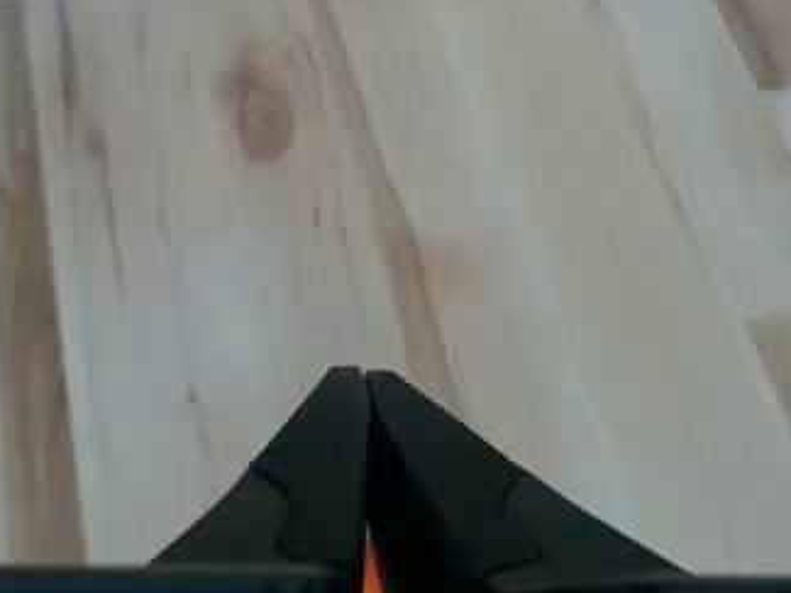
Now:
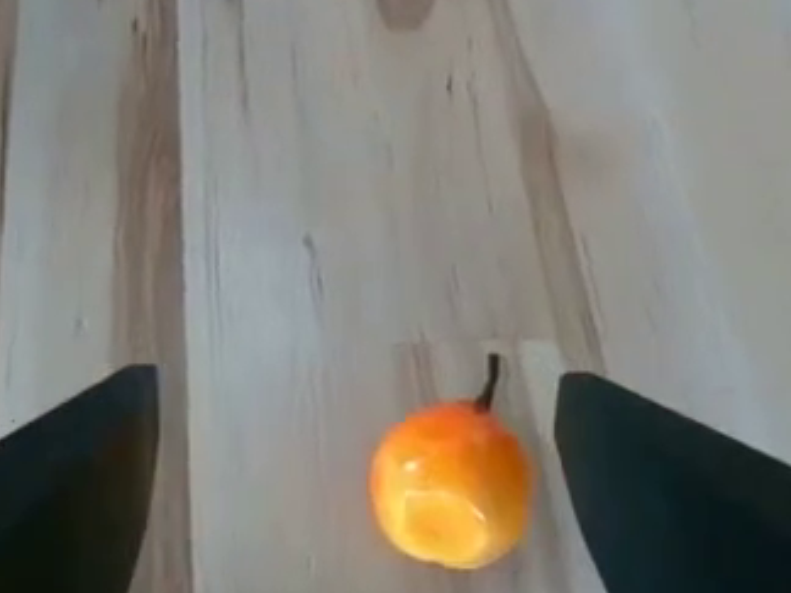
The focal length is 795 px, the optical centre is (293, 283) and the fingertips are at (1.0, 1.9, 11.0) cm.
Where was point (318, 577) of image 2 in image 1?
out of view
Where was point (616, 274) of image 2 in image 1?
[489, 386]
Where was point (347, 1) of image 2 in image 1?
[209, 137]
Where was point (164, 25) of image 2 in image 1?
[31, 186]
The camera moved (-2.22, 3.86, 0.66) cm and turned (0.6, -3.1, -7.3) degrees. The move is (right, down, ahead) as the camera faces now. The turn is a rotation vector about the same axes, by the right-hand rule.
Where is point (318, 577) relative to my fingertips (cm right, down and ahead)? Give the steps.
In image 1: out of view, so can't triangulate
Estimated depth ~ 16.5 cm
Right of the camera = (x - centre x) * depth / focal length = (318 - 293) * 16.5 / 795 = 0.5 cm
Down from the camera = (y - centre y) * depth / focal length = (577 - 283) * 16.5 / 795 = 6.1 cm
From the fingertips = (right, down, depth) - fingertips = (0.5, 6.1, 16.5) - (1.0, 1.9, 11.0) = (-0.5, 4.2, 5.5) cm
Between the fingers? no
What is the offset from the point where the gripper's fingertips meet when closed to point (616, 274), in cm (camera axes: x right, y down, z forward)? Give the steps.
In image 1: (489, 386)
Lens distortion: small
Corrected for the turn = (489, 386) rotated by (-0.6, 3.1, 7.3) degrees = (520, 423)
Shift in y = 423 - 274 = 149 px
Pixels from centre = 423 - 283 = 140 px
Depth = (focal length * move down - pixels from centre * move ahead) / shift = (795 * 3.86 - 140 * 0.66) / 149 = (3068.7 - 92.4) / 149 = 2976.3 / 149 = 20.0 cm
Right of the camera = (x - centre x) * depth / focal length = (616 - 293) * 20.0 / 795 = 8.1 cm
Down from the camera = (y - centre y) * depth / focal length = (274 - 283) * 20.0 / 795 = -0.2 cm
From the fingertips = (right, down, depth) - fingertips = (8.1, -0.2, 20.0) - (1.0, 1.9, 11.0) = (7.1, -2.1, 9.0) cm
Between the fingers? no
